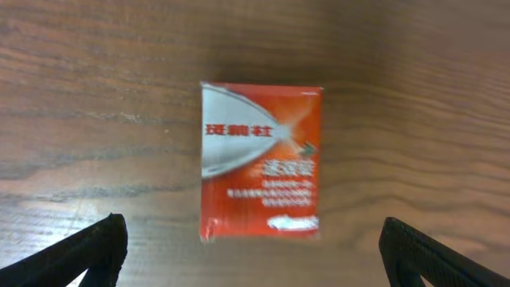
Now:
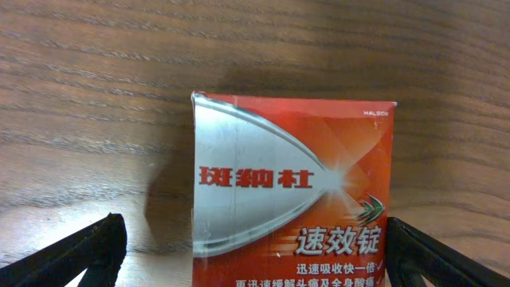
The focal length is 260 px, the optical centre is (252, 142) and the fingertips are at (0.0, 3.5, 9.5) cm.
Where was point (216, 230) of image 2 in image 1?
[216, 161]
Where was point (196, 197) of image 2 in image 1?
[203, 142]
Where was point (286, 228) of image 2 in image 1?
[256, 160]
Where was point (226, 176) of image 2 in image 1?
[221, 129]
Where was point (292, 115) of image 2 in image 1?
[260, 95]
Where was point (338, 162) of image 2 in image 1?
[287, 122]
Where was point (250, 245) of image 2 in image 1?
[236, 170]
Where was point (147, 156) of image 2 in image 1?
[164, 125]
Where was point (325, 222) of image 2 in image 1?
[279, 157]
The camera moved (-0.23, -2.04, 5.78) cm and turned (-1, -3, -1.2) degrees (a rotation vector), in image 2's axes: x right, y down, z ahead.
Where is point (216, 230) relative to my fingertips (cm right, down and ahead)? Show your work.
Same point in image 1: (216, 161)
Lens distortion: small
Without the rotation = (216, 161) rotated by (1, 3, 1.2) degrees = (229, 156)
Shift in y = 156 - 230 = -74 px
Pixels from centre = 156 - 142 = 14 px
Depth = (focal length * move down - pixels from centre * move ahead) / shift = (260 * (-2.04) - 14 * 5.78) / (-74) = (-530.4 - 80.92) / (-74) = -611.32 / (-74) = 8.3 cm
Right of the camera = (x - centre x) * depth / focal length = (216 - 252) * 8.3 / 260 = -1.1 cm
Down from the camera = (y - centre y) * depth / focal length = (230 - 142) * 8.3 / 260 = 2.8 cm
Offset = (right, down, depth) - fingertips = (-1.1, 2.8, 8.3) - (0.0, 3.5, 9.5) = (-1.1, -0.7, -1.2) cm
Is that point where the fingertips would close? maybe
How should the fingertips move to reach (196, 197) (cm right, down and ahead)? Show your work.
Same point in image 1: (203, 142)
Lens distortion: small
Without the rotation = (203, 142) rotated by (1, 3, 1.2) degrees = (217, 137)
Shift in y = 137 - 197 = -60 px
Pixels from centre = 137 - 142 = -5 px
Depth = (focal length * move down - pixels from centre * move ahead) / shift = (260 * (-2.04) - (-5) * 5.78) / (-60) = (-530.4 - (-28.9)) / (-60) = -501.5 / (-60) = 8.4 cm
Right of the camera = (x - centre x) * depth / focal length = (196 - 252) * 8.4 / 260 = -1.8 cm
Down from the camera = (y - centre y) * depth / focal length = (197 - 142) * 8.4 / 260 = 1.8 cm
Offset = (right, down, depth) - fingertips = (-1.8, 1.8, 8.4) - (0.0, 3.5, 9.5) = (-1.8, -1.7, -1.1) cm
Is that point where the fingertips would close? no
